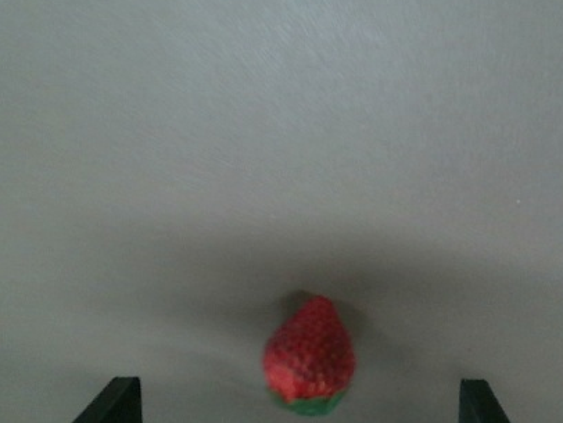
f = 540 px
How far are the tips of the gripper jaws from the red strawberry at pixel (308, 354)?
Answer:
0.5 inches
